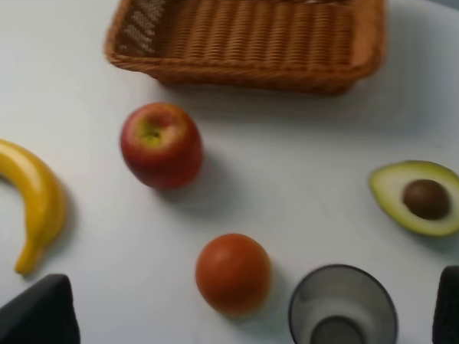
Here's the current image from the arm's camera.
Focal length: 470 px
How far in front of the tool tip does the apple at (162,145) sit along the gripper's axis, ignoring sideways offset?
About 28 centimetres.
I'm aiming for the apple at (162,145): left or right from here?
Left.
